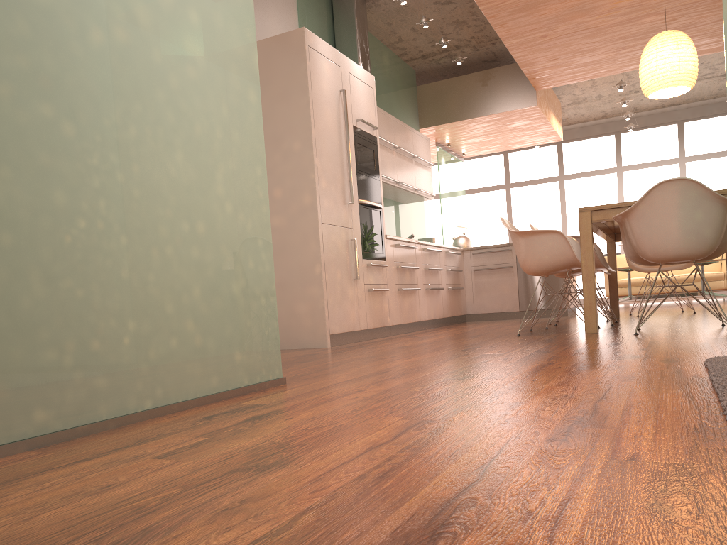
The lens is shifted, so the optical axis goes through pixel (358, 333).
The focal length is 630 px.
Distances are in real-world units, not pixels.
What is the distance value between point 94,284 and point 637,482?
1382 mm

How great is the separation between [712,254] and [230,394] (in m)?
3.21

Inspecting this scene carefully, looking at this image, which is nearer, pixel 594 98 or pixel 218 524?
pixel 218 524

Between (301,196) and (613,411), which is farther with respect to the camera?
(301,196)

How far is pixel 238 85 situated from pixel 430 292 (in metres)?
4.43

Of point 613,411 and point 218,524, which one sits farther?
point 613,411

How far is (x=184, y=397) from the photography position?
194cm

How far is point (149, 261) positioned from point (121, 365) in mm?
323

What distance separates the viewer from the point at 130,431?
1.62 m

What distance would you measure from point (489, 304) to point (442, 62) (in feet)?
10.9

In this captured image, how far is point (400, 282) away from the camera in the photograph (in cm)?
578

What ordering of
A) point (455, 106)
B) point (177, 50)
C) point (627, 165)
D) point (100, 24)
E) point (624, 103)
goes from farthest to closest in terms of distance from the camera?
point (627, 165) > point (624, 103) > point (455, 106) > point (177, 50) > point (100, 24)

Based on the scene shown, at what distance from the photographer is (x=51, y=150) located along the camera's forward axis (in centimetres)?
156

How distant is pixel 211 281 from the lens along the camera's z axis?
6.84 feet

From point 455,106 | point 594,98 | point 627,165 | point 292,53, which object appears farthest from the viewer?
point 627,165

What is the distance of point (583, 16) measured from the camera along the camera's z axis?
18.9 feet

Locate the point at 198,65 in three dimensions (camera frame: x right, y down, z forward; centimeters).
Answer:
(-53, -89, 207)

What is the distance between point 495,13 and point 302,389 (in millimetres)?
4724

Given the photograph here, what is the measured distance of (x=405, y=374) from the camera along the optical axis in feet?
8.15

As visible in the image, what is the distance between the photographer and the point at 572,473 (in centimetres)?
97

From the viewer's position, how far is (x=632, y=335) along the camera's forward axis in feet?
12.0

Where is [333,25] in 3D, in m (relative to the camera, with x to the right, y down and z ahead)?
(-0.26, -3.12, 6.35)

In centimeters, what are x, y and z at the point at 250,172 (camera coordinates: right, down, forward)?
(-40, -59, 231)
